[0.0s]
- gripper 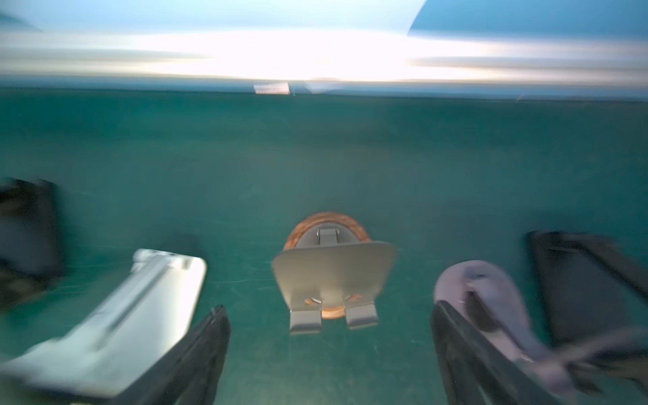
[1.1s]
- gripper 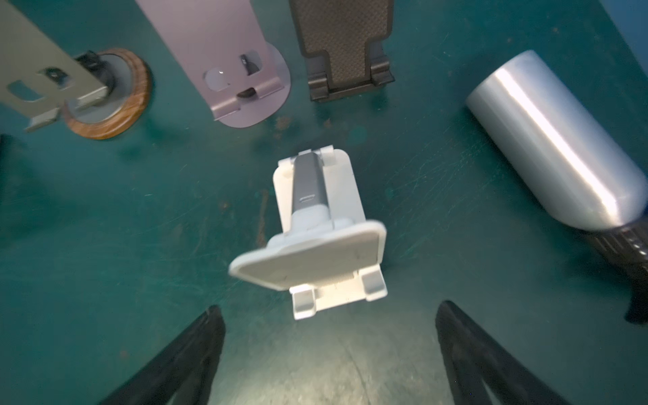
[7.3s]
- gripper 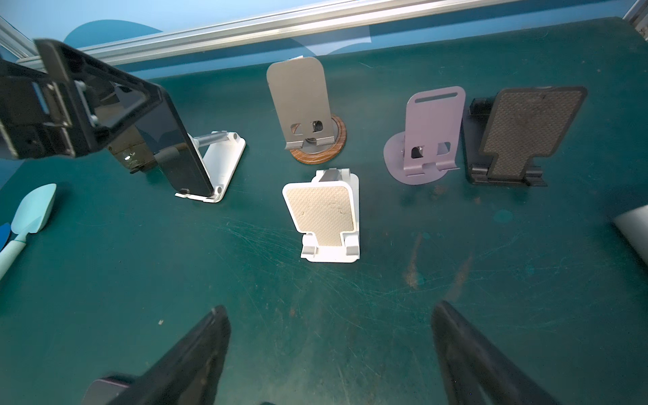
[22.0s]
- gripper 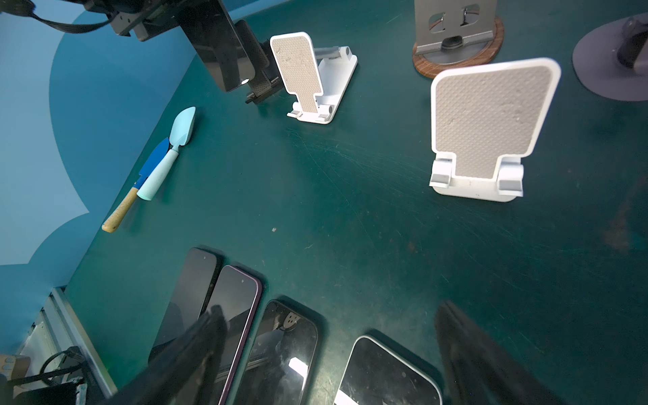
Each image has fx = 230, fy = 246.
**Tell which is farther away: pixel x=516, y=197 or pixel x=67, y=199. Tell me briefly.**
I think pixel x=67, y=199.

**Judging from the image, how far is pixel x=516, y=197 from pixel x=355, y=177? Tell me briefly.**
I'd say 5.8 inches.

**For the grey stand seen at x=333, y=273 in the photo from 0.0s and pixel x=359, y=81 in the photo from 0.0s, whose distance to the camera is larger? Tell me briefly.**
pixel x=359, y=81 in the photo from 0.0s

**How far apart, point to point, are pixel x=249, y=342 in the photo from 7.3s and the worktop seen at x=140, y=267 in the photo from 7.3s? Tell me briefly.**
About 7.7 inches.

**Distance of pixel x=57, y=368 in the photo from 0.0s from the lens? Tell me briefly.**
That's 5.1 inches.

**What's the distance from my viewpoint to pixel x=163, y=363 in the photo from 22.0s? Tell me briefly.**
2.6 inches or so.

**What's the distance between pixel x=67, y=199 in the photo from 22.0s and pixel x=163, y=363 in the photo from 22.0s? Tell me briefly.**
About 26.7 inches.

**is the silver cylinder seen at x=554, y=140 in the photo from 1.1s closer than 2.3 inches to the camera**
no

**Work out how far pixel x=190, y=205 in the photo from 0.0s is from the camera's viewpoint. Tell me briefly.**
Around 9.9 inches.

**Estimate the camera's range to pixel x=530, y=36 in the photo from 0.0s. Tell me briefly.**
I'd estimate 9.1 inches.

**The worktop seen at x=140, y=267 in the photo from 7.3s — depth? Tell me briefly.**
12.4 inches from the camera.

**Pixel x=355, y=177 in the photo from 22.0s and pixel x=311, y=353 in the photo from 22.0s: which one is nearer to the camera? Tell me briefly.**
pixel x=311, y=353 in the photo from 22.0s

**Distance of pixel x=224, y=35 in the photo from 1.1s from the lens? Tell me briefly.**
It's about 5.9 inches away.

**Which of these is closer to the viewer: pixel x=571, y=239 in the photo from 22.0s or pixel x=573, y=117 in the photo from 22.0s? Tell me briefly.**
The nearer one is pixel x=571, y=239 in the photo from 22.0s.

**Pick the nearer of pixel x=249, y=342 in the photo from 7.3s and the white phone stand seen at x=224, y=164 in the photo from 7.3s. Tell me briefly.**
Pretty sure it's pixel x=249, y=342 in the photo from 7.3s.

